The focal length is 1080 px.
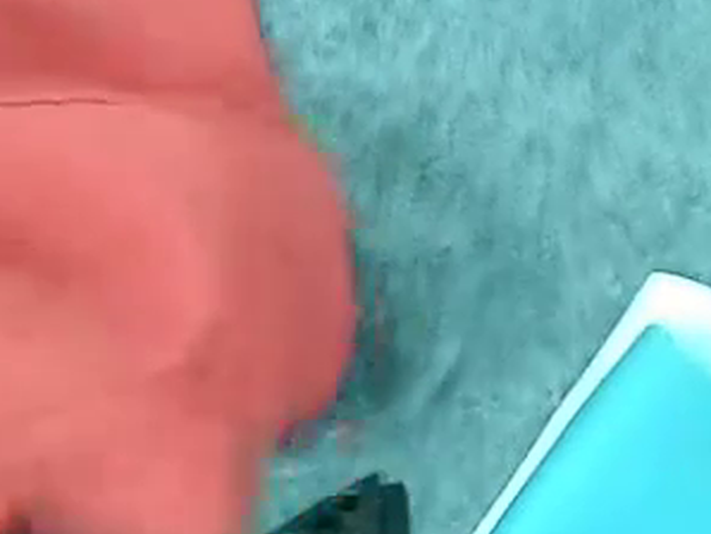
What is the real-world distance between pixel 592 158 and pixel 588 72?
18 millimetres

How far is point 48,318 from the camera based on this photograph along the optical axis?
234mm

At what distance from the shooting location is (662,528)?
0.745 feet

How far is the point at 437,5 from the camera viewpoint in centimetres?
23.1

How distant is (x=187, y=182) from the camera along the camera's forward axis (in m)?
0.23

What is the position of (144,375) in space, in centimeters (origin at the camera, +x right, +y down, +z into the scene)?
(-4.4, 2.3, 23.3)

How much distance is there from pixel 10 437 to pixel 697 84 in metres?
0.17

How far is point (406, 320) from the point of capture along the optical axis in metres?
0.24

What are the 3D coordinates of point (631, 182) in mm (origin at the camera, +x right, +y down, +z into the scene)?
(61, -19, 237)

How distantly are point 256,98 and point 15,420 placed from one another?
0.08 metres

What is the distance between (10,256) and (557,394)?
0.392ft

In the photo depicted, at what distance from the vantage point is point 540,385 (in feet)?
0.79

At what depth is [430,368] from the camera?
239 mm

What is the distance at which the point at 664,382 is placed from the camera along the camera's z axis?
225 millimetres

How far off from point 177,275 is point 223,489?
0.158ft

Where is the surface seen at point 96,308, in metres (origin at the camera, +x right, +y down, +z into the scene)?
(-0.054, 0.009, 0.234)

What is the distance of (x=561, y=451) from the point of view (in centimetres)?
22.9
